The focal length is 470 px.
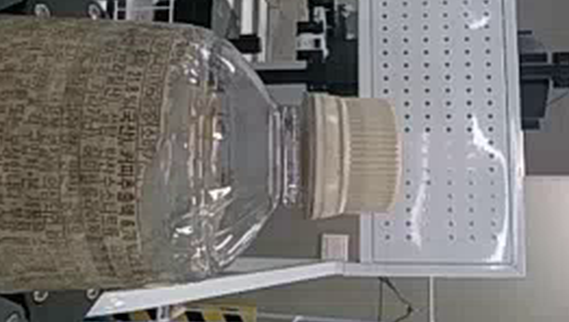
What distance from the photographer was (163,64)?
93mm

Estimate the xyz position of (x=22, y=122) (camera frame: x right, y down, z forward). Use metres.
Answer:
(-0.049, -0.007, 0.090)

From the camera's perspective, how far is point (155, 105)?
0.090 m

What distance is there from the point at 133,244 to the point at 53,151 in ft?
0.076

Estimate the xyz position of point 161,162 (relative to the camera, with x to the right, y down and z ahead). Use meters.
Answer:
(-0.023, 0.000, 0.090)

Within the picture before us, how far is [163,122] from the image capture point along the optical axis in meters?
0.090

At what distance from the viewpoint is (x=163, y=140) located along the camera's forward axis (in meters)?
0.090

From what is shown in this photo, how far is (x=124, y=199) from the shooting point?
0.091 metres

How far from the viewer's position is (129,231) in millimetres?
93

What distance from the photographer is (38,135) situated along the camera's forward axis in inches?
3.51

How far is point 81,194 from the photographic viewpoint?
0.294ft

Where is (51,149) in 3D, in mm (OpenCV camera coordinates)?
(-43, -2, 89)

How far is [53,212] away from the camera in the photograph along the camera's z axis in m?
0.091
